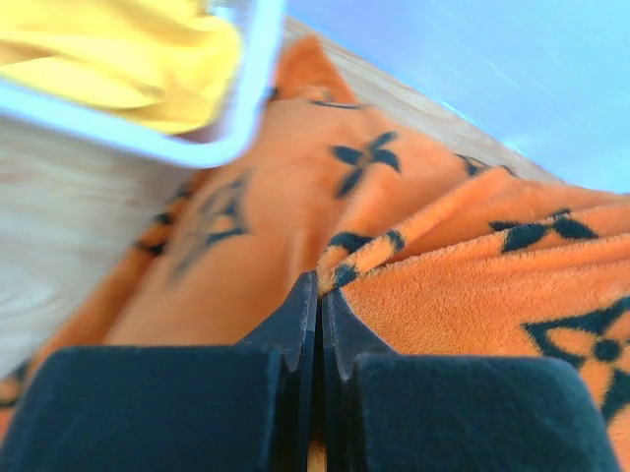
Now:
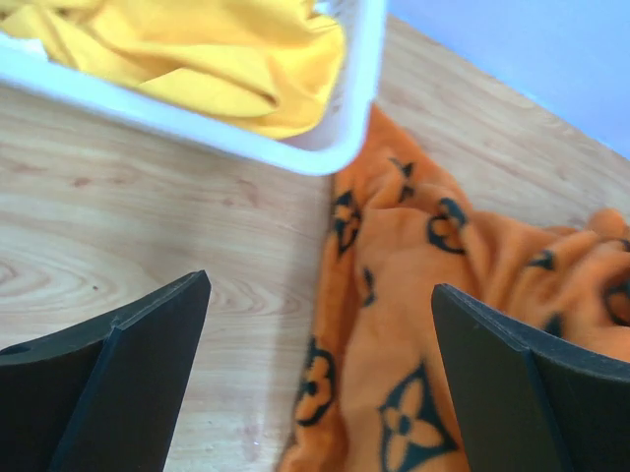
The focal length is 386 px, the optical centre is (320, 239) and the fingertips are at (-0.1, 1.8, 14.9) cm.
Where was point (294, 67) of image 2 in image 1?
[181, 64]
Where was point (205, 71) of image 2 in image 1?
[79, 62]
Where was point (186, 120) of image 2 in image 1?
[57, 107]
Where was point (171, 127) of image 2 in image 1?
[40, 113]
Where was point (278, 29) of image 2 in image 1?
[159, 26]
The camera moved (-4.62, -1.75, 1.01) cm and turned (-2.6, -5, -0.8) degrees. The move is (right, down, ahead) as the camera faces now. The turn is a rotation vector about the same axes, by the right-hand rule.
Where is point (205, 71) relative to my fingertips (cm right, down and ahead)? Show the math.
Same point in image 1: (79, 62)
Lens distortion: small
Corrected for the turn = (79, 62) rotated by (2.6, 5, 0.8) degrees = (121, 47)
Disparity in x = 121 − 205 = -84 px
Pixels from centre = 121 − 320 = -199 px
Depth = (focal length × move right − pixels from centre × move ahead) / disparity = (386 × (-4.62) − (-199) × 1.01) / (-84) = (-1783.32 − (-200.99)) / (-84) = -1582.33 / (-84) = 18.8 cm
Right of the camera ≈ -5.7 cm
Down from the camera ≈ -8.3 cm
Offset = (right, down, depth) − fingertips = (-5.7, -8.3, 18.8) − (-0.1, 1.8, 14.9) = (-5.6, -10.1, 3.9) cm
Between the fingers? no
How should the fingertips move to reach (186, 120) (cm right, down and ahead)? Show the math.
Same point in image 1: (57, 107)
Lens distortion: small
Corrected for the turn = (57, 107) rotated by (2.6, 5, 0.8) degrees = (102, 91)
Disparity in x = 102 − 186 = -84 px
Pixels from centre = 102 − 320 = -218 px
Depth = (focal length × move right − pixels from centre × move ahead) / disparity = (386 × (-4.62) − (-218) × 1.01) / (-84) = (-1783.32 − (-220.18)) / (-84) = -1563.14 / (-84) = 18.6 cm
Right of the camera = (x − centre x) × depth / focal length = (186 − 320) × 18.6 / 386 = -6.5 cm
Down from the camera = (y − centre y) × depth / focal length = (120 − 239) × 18.6 / 386 = -5.7 cm
Offset = (right, down, depth) − fingertips = (-6.5, -5.7, 18.6) − (-0.1, 1.8, 14.9) = (-6.4, -7.5, 3.7) cm
Between the fingers? no
